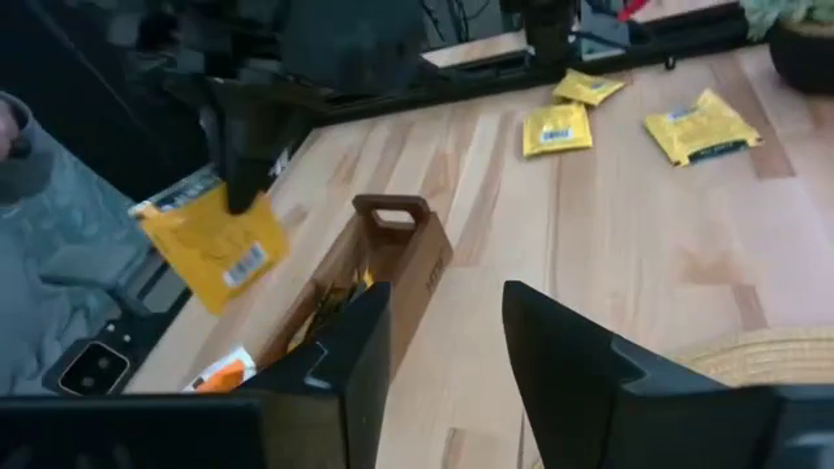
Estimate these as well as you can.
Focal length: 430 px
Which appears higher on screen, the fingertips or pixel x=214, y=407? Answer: The fingertips
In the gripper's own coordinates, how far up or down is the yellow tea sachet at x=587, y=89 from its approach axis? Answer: 4.1cm up
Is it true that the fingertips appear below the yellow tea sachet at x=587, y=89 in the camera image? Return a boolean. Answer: True
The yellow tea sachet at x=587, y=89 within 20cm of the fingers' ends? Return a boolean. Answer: False
